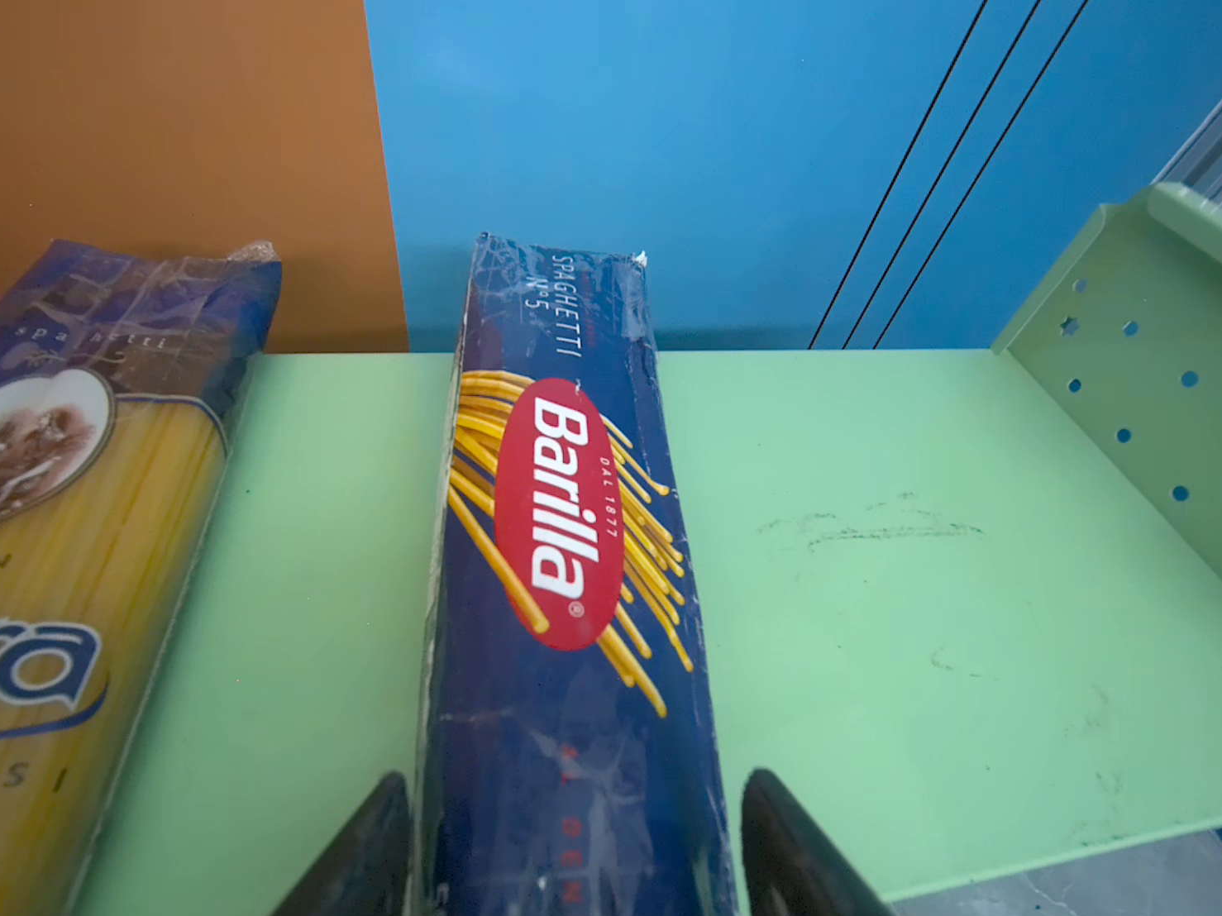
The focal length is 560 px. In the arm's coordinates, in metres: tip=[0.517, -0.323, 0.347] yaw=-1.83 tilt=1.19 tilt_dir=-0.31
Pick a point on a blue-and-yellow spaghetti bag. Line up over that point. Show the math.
Blue-and-yellow spaghetti bag: at (2, 602)
Where the gripper would land: (570, 814)
Offset right in the image ~ -0.125 m
Offset up in the image ~ 0.040 m
Image right, in the arm's axes = (cos(yaw), sin(yaw)) = (cos(-1.83), sin(-1.83)) = (-0.256, -0.967)
Image up, in the arm's axes = (-sin(yaw), cos(yaw)) = (0.967, -0.256)
Move = offset right * image right + offset up * image up = -0.125 * (-0.256, -0.967) + 0.040 * (0.967, -0.256) = (0.071, 0.111) m
Goal = tip + move = (0.517, -0.323) + (0.071, 0.111) = (0.588, -0.212) m
Distance to move = sqrt(0.071**2 + 0.111**2) = 0.132 m
Lined up before the move (within 0.02 m)? 0.132 >= 0.02, so no
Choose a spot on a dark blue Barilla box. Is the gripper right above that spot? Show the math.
Dark blue Barilla box: at (560, 602)
Where the gripper would land: (570, 814)
Offset right in the image ~ -0.002 m
Offset up in the image ~ 0.039 m
Image right, in the arm's axes = (cos(yaw), sin(yaw)) = (cos(-1.83), sin(-1.83)) = (-0.256, -0.967)
Image up, in the arm's axes = (-sin(yaw), cos(yaw)) = (0.967, -0.256)
Move = offset right * image right + offset up * image up = -0.002 * (-0.256, -0.967) + 0.039 * (0.967, -0.256) = (0.038, -0.008) m
Goal = tip + move = (0.517, -0.323) + (0.038, -0.008) = (0.555, -0.331) m
Distance to move = sqrt(0.038**2 + (-0.008)**2) = 0.039 m
Lined up (within 0.02 m)? 0.039 >= 0.02, so no
